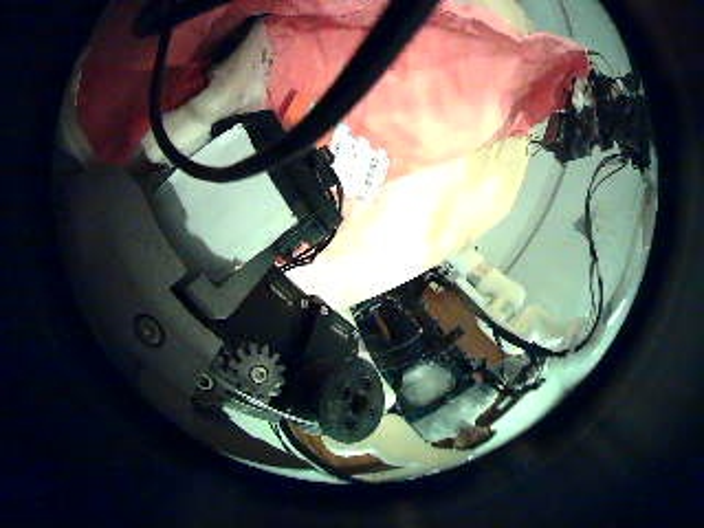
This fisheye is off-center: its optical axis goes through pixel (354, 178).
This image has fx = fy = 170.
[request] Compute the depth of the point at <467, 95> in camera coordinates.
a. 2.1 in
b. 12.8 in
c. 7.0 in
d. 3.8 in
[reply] c
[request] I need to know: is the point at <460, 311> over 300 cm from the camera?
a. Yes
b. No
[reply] b
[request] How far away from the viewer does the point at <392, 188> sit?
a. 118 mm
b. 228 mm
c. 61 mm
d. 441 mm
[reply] b
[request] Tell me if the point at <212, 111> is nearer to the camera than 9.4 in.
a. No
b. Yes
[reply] b
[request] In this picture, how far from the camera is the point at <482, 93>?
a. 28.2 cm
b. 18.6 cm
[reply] b
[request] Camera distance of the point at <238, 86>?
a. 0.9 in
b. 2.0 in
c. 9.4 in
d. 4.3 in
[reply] d
